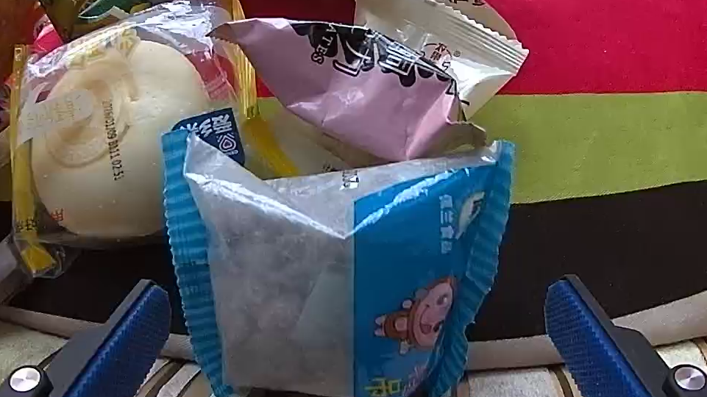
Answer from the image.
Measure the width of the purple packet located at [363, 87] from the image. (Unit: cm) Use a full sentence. Measured across, the purple packet located at [363, 87] comes to 3.1 cm.
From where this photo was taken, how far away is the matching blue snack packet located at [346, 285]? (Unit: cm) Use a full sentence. Looking through the camera, the matching blue snack packet located at [346, 285] is about 9.4 cm away.
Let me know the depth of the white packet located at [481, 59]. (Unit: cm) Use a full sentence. From where the picture was taken, the white packet located at [481, 59] is about 14.4 cm away.
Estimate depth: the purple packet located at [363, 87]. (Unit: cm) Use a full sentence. The purple packet located at [363, 87] has a depth from the camera of 11.9 cm.
